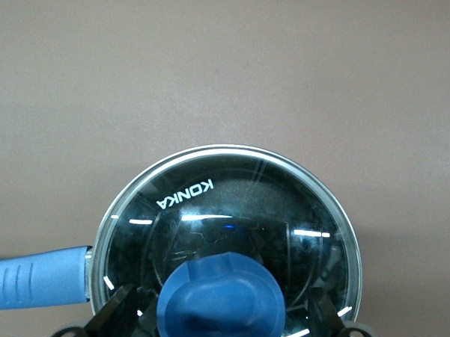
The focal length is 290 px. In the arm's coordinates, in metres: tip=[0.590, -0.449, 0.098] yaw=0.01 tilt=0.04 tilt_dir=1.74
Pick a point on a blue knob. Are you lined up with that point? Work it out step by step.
Blue knob: pixel (223, 306)
Where the gripper would land: (223, 292)
Error right in the image ≈ 0.002 m
Error up in the image ≈ 0.007 m, ignoring height (the point only appears below the landing spot because of the viewpoint)
Image right, in the arm's axes = (cos(yaw), sin(yaw)) = (cos(0.01), sin(0.01)) = (1.000, 0.010)
Image up, in the arm's axes = (-sin(yaw), cos(yaw)) = (-0.010, 1.000)
Move = error right · image right + error up · image up = 0.002 · (1.000, 0.010) + 0.007 · (-0.010, 1.000) = (0.002, 0.007) m
Target = tip + move = (0.590, -0.449) + (0.002, 0.007) = (0.592, -0.442) m
Distance to move = √(0.002² + 0.007²) = 0.007 m
Lined up (within 0.02 m)? 0.007 < 0.02, so yes
